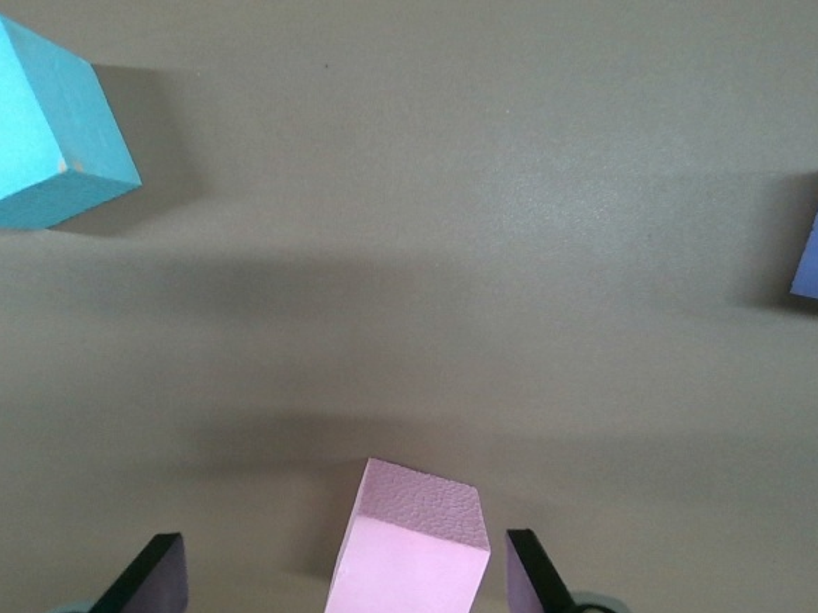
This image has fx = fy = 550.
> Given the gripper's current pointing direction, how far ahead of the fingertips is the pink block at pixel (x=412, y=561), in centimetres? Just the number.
6.3
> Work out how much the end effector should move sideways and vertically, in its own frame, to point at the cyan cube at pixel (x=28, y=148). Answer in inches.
left 5.0, then up 5.0
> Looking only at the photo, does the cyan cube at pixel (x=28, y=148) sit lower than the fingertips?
no
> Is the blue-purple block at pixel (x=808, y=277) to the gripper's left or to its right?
right
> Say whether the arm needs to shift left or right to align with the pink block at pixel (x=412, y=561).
right
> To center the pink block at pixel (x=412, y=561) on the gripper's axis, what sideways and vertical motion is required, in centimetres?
right 2.4, then down 4.3
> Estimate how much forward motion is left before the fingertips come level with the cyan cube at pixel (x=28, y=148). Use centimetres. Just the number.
6.3
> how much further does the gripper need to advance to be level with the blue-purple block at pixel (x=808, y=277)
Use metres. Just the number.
0.091
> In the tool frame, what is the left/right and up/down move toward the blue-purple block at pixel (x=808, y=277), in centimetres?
right 20.8, then up 7.8
